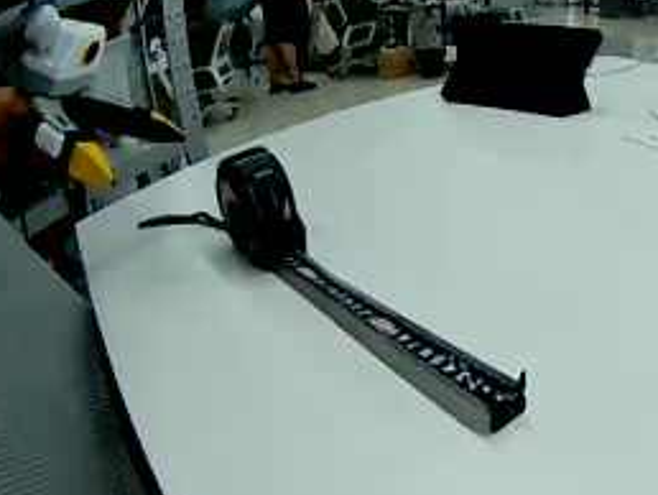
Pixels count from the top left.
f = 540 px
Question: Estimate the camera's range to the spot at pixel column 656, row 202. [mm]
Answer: about 414 millimetres

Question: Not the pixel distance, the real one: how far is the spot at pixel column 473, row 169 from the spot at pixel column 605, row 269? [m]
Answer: about 0.228 metres

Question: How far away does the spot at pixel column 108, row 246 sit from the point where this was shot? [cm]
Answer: about 58.5 centimetres

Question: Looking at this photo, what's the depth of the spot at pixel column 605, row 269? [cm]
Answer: about 33.7 centimetres

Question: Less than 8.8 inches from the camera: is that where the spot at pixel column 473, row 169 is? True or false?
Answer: false

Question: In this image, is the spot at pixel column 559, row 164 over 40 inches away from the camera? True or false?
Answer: false

